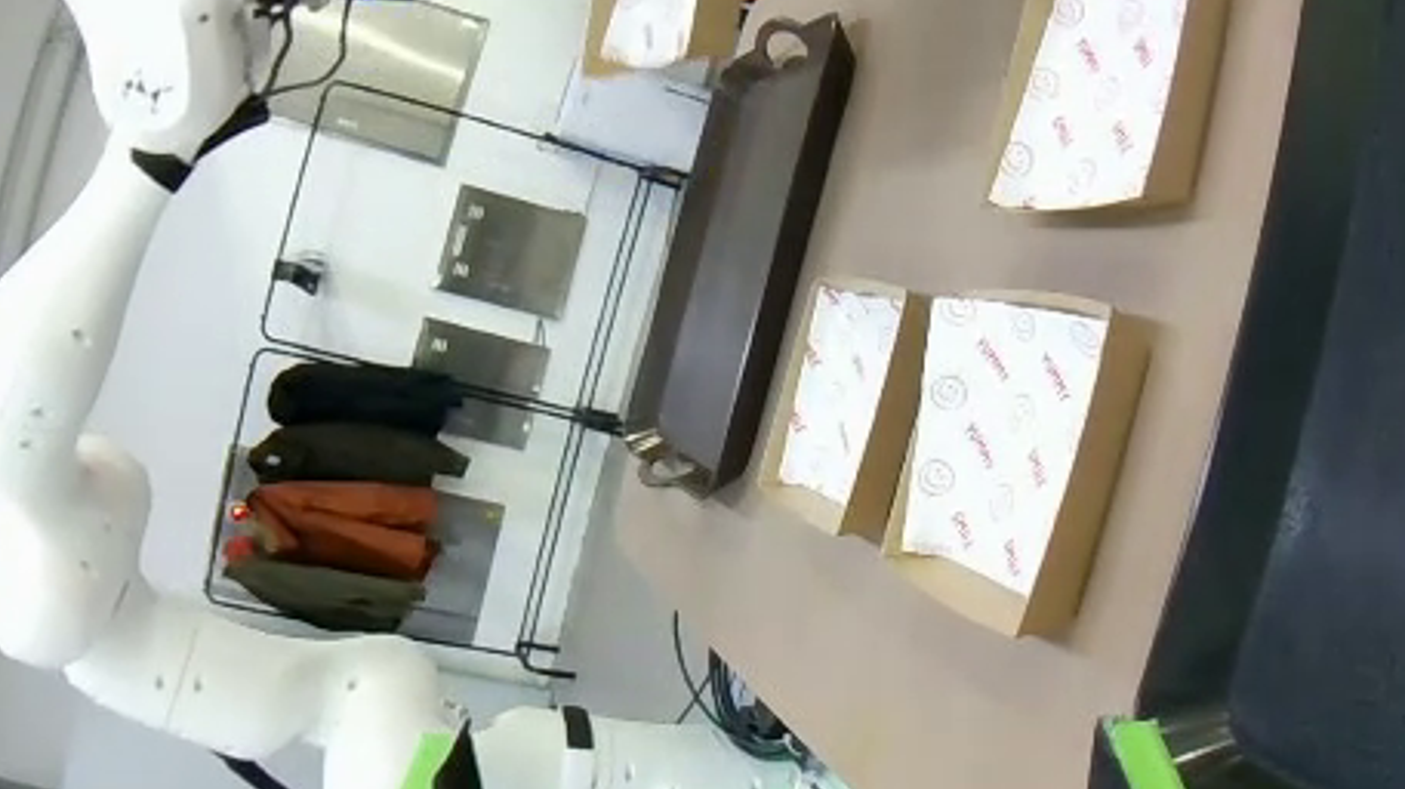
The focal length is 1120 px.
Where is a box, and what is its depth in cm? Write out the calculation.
Pixel: (993, 429)
Edge pixels: (979, 621), (1047, 295)
Size in the image = √((1047 - 979)² + (621 - 295)²) = 333 px
Real size ≈ 15.4 cm
Depth = focal length × real size / size in the image = 1120 × 15.4 / 333 = 51.8 cm
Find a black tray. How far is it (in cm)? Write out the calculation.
Pixel: (713, 334)
Edge pixels: (674, 486), (798, 24)
Size in the image = √((798 - 674)² + (486 - 24)²) = 478 px
Real size ≈ 41.8 cm
Depth = focal length × real size / size in the image = 1120 × 41.8 / 478 = 97.9 cm
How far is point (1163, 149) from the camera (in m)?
0.450
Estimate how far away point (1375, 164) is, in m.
0.349
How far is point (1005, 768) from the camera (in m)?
0.485
